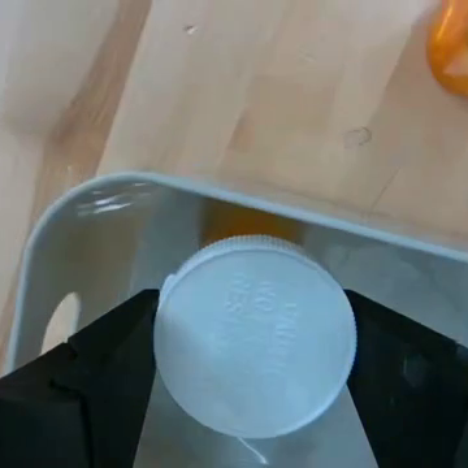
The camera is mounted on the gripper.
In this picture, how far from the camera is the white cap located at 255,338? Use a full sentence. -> The white cap located at 255,338 lies at roughly 8.8 centimetres from the camera.
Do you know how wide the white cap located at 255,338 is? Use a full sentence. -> The width of the white cap located at 255,338 is 4.3 centimetres.
